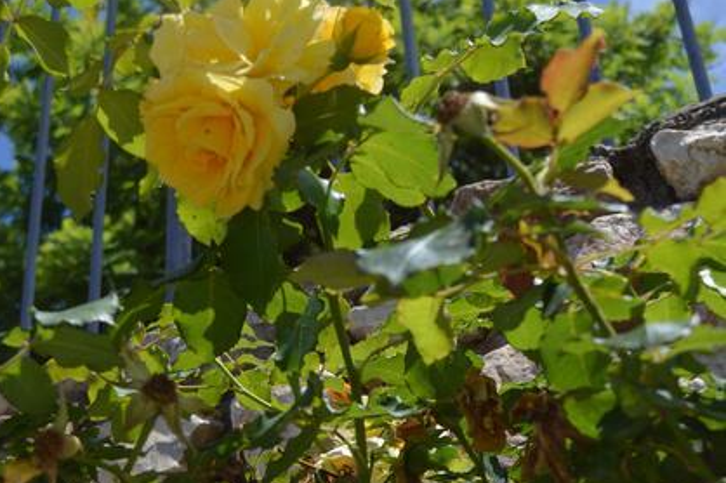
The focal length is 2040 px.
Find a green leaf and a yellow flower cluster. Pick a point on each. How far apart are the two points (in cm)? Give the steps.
Green leaf: at (417, 254), depth ≈ 87.5 cm
Yellow flower cluster: at (249, 86), depth ≈ 99.1 cm
Offset in the image plane ≈ 11.2 cm
Depth offset = 99.1 - 87.5 = 11.6 cm
Distance = sqrt(offset in the image plane^2 + depth offset^2) = sqrt(11.2^2 + 11.6^2) = 16.1 cm
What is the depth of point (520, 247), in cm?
94.3
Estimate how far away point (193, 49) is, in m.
1.026
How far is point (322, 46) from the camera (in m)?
1.038
